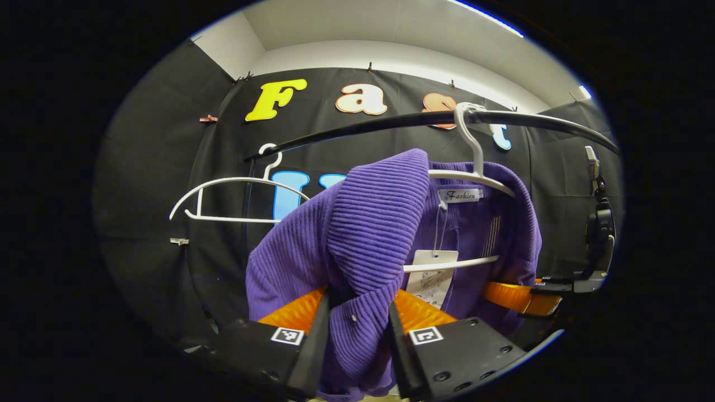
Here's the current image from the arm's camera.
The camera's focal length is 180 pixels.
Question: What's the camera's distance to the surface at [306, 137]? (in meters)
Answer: 0.264 m

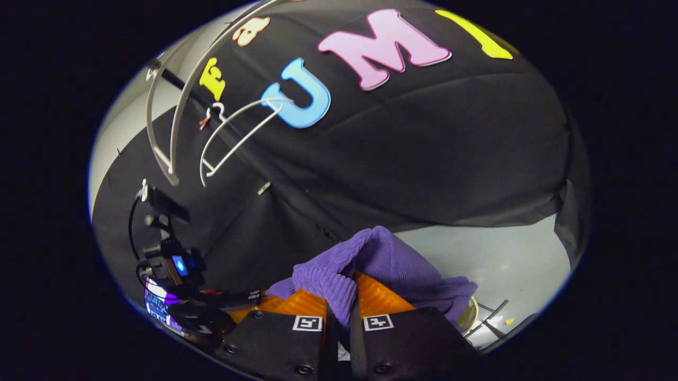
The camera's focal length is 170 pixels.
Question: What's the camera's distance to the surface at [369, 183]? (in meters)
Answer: 0.757 m

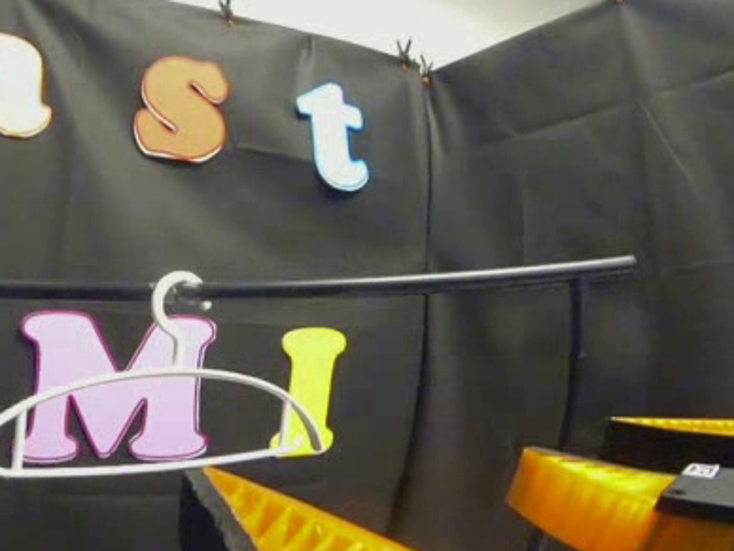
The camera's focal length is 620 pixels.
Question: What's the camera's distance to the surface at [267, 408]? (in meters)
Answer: 1.127 m

